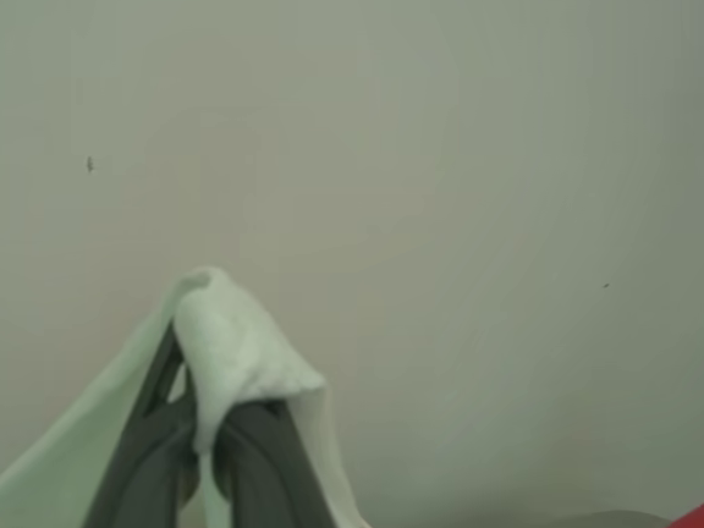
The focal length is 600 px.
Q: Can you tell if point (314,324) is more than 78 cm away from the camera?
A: no
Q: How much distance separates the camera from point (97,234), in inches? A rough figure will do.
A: The camera is 14 in from point (97,234).
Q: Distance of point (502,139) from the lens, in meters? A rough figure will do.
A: Its depth is about 0.55 m.
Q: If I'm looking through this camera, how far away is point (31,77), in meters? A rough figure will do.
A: Somewhere near 0.31 m.
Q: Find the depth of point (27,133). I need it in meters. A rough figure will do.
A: The depth is 0.31 m.
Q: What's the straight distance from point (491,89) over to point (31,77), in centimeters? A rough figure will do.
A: approx 36 cm
